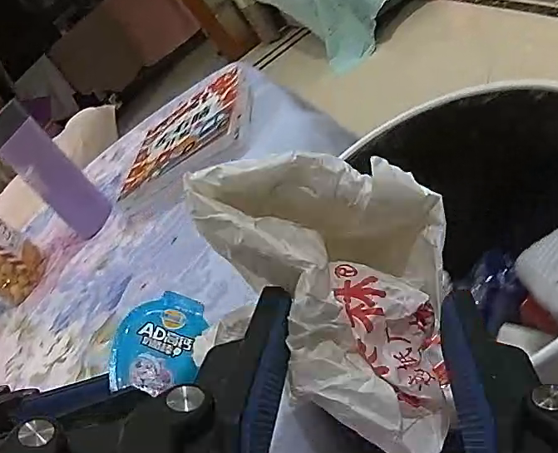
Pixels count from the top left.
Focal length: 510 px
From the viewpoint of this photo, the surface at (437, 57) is 1467 mm away.
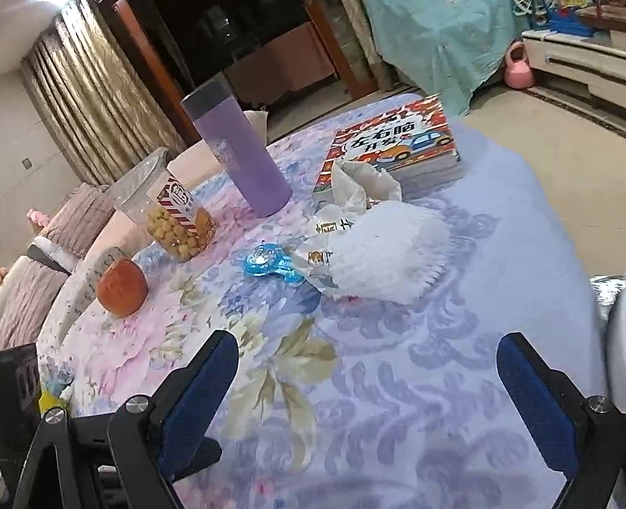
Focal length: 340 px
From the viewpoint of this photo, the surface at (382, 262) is 212 mm away.
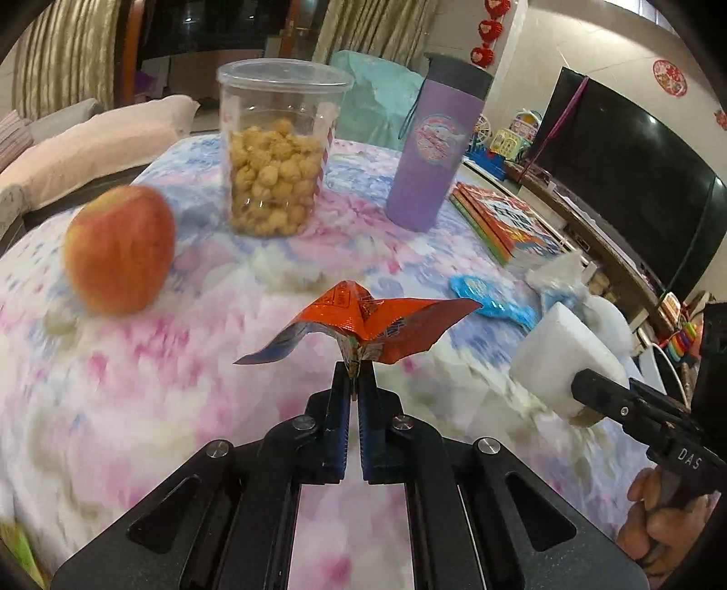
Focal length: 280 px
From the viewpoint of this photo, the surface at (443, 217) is 337 mm away.
